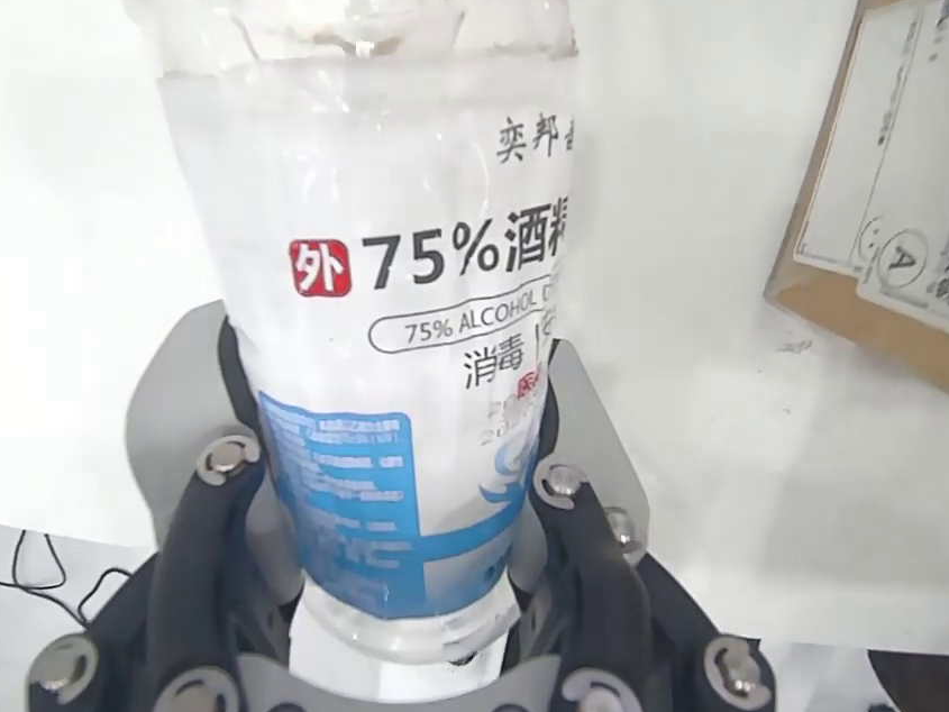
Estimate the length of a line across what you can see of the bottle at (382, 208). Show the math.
Actual size ≈ 5.3 cm
Edges: (198, 208), (566, 208)
Size in the image = 566 − 198 = 368 px
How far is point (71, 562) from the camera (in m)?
1.024
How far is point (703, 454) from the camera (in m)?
0.217
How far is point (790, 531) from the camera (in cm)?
23.2
